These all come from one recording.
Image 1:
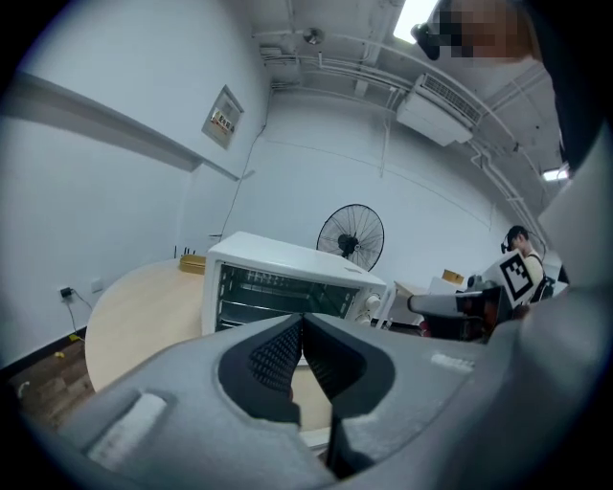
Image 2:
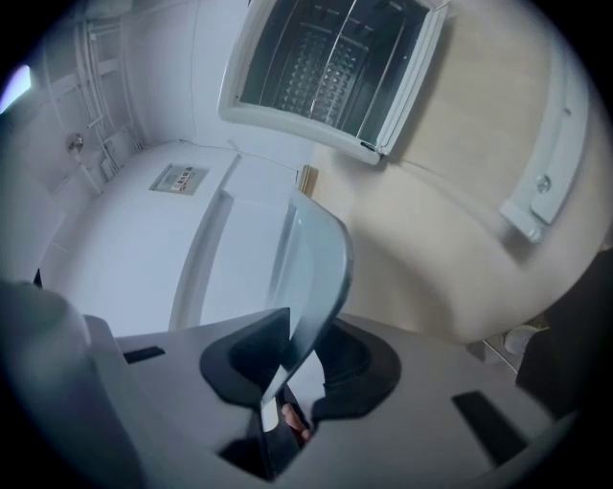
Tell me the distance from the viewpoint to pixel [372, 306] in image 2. 0.2 meters
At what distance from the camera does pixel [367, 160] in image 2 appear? 0.2 meters
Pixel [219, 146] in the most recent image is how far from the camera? 1.5 meters
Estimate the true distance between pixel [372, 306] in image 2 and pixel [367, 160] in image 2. 0.2 meters
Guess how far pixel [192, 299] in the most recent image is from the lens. 0.9 meters
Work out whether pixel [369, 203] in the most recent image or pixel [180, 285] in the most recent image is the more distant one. pixel [180, 285] in the most recent image
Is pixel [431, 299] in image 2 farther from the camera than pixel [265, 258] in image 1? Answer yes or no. no
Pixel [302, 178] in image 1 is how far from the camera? 1.8 meters
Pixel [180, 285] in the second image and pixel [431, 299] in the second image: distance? 1.3 meters
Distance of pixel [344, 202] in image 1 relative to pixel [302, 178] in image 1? 0.6 meters
